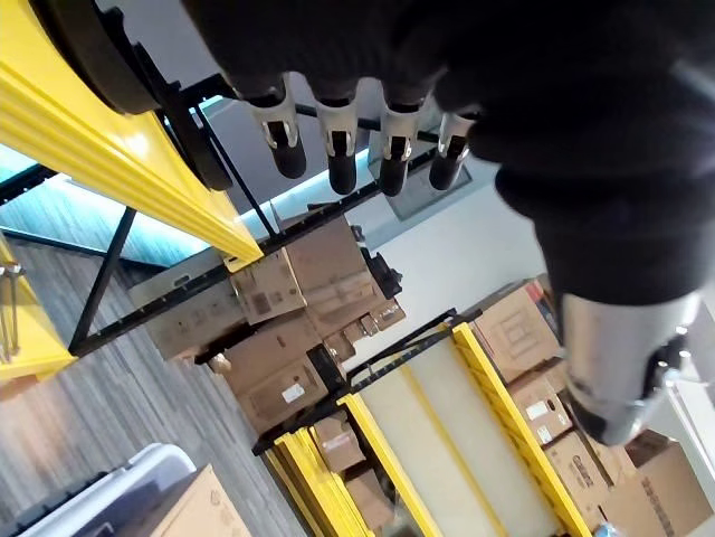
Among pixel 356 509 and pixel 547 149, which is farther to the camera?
pixel 356 509

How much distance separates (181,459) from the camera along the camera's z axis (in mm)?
487

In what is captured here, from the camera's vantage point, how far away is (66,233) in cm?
101.3

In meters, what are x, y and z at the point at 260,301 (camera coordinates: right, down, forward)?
(-0.362, 0.051, 1.206)

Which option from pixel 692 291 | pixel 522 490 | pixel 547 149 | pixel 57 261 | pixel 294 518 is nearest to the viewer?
pixel 547 149

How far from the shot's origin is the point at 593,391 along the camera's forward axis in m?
0.177

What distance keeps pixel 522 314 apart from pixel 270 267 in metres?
1.260

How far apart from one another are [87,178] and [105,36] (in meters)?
0.137

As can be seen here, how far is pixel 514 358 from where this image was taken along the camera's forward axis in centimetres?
171.8

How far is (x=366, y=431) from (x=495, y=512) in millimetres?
1099

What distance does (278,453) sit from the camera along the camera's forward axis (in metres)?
1.431

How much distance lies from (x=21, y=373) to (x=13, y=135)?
55.3 centimetres

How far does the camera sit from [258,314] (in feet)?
3.945

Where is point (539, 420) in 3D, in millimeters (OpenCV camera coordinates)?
(836, 636, 1639)

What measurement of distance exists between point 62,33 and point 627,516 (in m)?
2.502

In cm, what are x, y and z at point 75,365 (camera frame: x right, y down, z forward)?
(-67.8, 18.5, 80.8)

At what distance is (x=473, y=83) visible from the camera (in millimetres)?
72

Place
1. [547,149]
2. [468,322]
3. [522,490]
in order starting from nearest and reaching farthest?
[547,149] → [468,322] → [522,490]

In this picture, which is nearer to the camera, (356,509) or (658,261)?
(658,261)

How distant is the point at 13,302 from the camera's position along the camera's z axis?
23.31 inches

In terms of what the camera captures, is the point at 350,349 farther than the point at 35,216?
Yes

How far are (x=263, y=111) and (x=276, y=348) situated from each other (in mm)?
1460

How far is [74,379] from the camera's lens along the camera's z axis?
0.788 meters
